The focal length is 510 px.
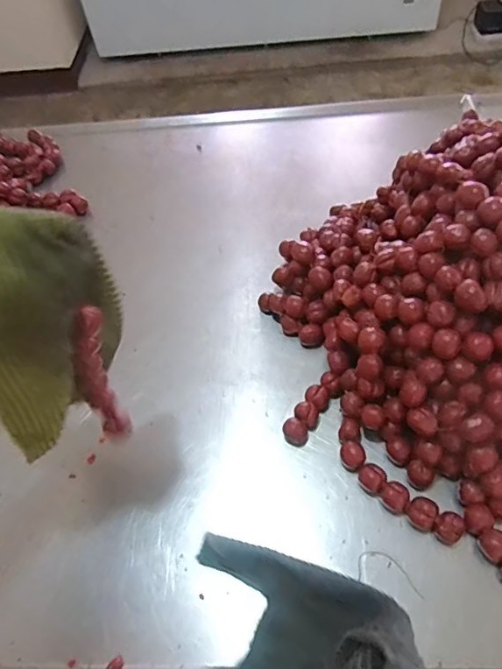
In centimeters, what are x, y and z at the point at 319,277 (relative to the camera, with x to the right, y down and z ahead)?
(10.5, -8.8, 78.3)

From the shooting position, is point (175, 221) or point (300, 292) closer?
point (300, 292)

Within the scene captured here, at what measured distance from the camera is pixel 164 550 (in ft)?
2.135

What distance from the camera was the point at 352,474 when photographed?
67.9cm

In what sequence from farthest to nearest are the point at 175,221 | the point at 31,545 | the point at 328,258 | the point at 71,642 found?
the point at 175,221, the point at 328,258, the point at 31,545, the point at 71,642

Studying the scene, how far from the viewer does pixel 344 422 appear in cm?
70.0

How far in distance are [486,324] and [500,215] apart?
133 mm

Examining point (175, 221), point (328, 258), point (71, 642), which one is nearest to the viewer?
point (71, 642)

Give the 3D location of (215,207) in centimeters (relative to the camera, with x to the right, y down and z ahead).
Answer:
(-6.9, -24.4, 97.8)

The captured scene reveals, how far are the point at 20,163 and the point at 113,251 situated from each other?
32.9cm

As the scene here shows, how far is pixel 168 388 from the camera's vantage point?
0.784 m

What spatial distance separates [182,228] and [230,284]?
0.580ft

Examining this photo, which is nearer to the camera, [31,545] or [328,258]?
[31,545]

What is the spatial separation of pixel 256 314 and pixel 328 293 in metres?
0.130

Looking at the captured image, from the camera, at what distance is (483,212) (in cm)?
62.5

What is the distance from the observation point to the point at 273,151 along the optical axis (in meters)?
1.072

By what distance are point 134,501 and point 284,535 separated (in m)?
0.206

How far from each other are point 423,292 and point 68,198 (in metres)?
0.699

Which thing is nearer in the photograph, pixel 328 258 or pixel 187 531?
pixel 187 531

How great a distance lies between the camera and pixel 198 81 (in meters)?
2.567

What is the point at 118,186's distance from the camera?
1047mm

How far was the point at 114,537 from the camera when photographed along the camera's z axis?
0.666m

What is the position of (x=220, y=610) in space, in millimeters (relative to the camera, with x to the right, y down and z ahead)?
(-36, 328, 608)
